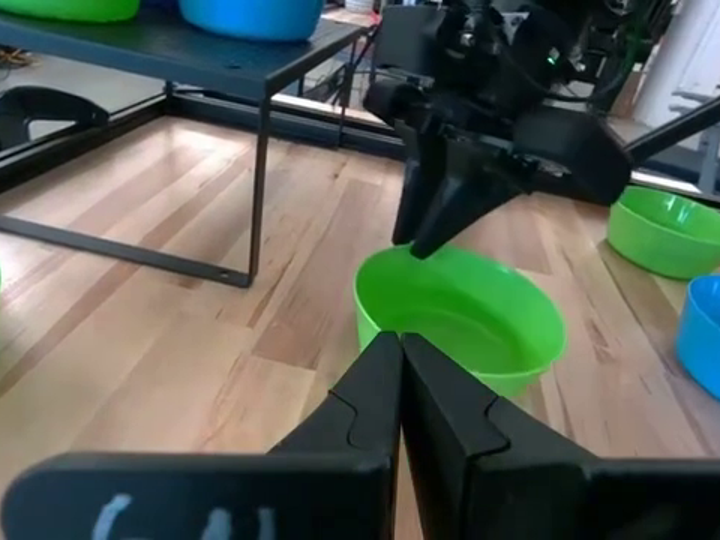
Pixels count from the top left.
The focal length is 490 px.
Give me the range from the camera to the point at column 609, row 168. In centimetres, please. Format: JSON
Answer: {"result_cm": 23.7}
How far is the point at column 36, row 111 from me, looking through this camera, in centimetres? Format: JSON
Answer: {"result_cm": 45.5}
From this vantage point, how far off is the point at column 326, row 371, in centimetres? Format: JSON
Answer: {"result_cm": 27.1}
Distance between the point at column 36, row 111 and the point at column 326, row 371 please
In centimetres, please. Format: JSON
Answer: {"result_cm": 39.7}
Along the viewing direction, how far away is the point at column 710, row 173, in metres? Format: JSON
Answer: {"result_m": 2.046}
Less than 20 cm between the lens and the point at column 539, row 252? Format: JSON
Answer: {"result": false}
